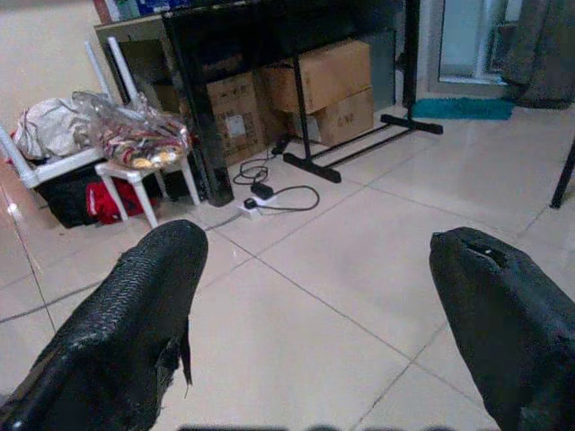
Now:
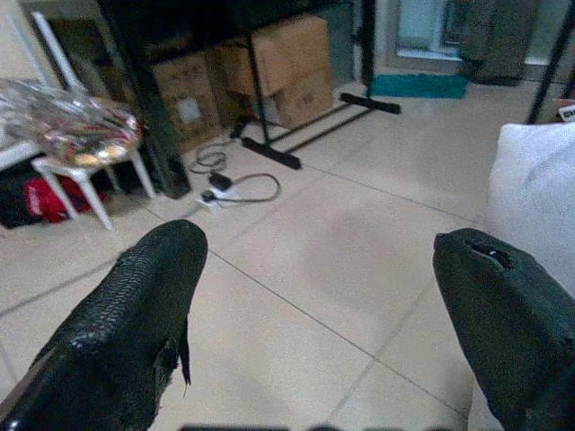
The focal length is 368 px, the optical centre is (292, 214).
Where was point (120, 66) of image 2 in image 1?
[178, 84]
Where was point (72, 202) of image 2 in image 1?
[124, 205]
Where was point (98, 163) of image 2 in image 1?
[151, 167]
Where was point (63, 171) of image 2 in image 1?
[119, 174]
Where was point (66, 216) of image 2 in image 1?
[118, 219]
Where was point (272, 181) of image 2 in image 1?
[312, 193]
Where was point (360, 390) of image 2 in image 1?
[395, 391]
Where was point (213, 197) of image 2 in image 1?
[255, 205]
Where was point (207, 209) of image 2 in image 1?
[247, 216]
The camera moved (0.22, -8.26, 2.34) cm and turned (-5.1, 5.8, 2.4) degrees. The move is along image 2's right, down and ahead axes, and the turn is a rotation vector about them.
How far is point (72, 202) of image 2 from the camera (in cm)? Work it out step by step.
In image 1: (124, 205)
Lens distortion: small
Corrected for the turn = (124, 205) rotated by (5.1, -5.8, -2.4) degrees = (75, 179)
Parallax in y = 179 - 202 = -23 px
Pixels from centre = 179 - 214 = -35 px
Depth = (focal length · move down - pixels from centre · move ahead) / parallax = (368 · (-8.26) - (-35) · 2.34) / (-23) = (-3039.68 - (-81.9)) / (-23) = -2957.78 / (-23) = 128.6 cm
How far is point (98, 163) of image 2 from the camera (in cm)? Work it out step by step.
In image 1: (151, 167)
Lens distortion: small
Corrected for the turn = (151, 167) rotated by (5.1, -5.8, -2.4) degrees = (101, 137)
Parallax in y = 137 - 163 = -26 px
Pixels from centre = 137 - 214 = -77 px
Depth = (focal length · move down - pixels from centre · move ahead) / parallax = (368 · (-8.26) - (-77) · 2.34) / (-26) = (-3039.68 - (-180.18)) / (-26) = -2859.5 / (-26) = 110.0 cm
